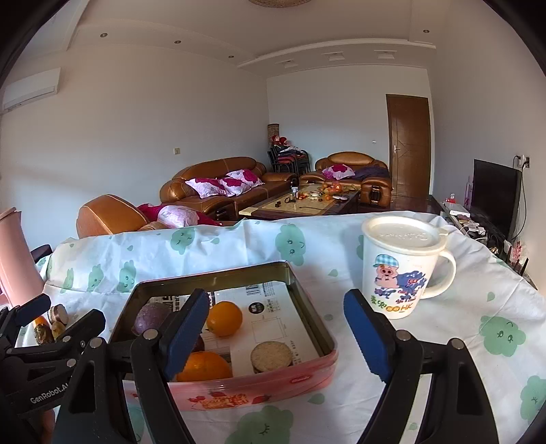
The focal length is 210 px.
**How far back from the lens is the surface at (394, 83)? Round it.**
Approximately 2.82 m.

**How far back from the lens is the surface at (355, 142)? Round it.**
Approximately 3.67 m.

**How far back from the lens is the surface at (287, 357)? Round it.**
Approximately 0.14 m.

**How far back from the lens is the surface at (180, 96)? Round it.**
Approximately 2.34 m.

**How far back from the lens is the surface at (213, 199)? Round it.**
Approximately 2.15 m.

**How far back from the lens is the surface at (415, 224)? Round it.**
Approximately 0.21 m.

